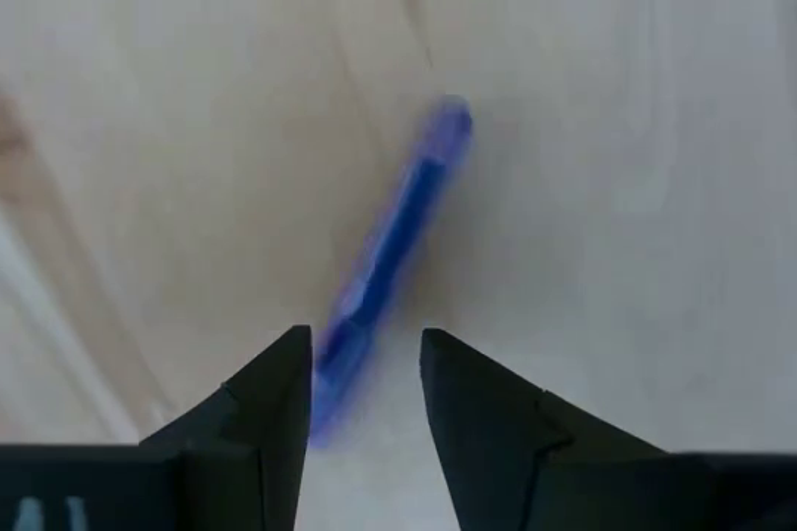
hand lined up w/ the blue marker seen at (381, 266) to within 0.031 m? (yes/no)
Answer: Yes
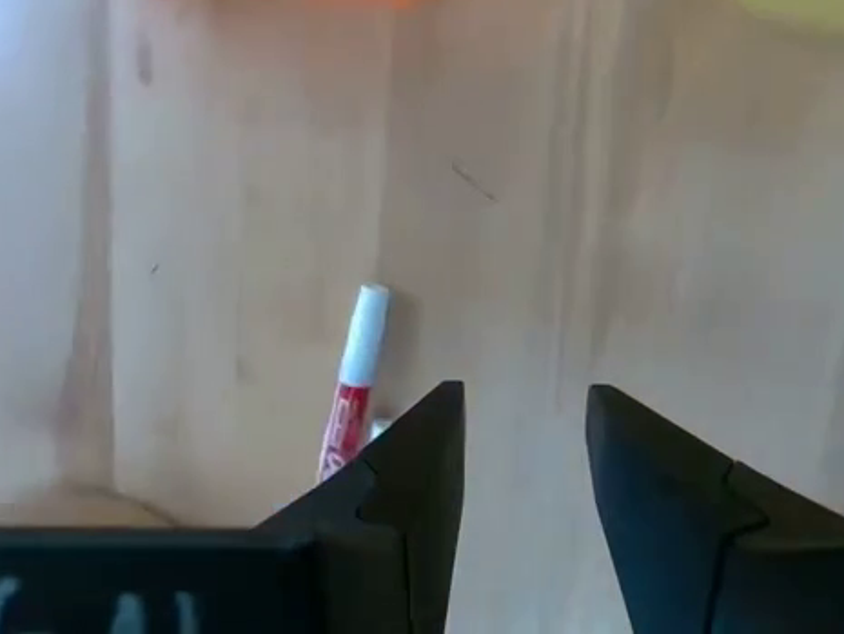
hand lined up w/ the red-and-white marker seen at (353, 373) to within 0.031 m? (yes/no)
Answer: No
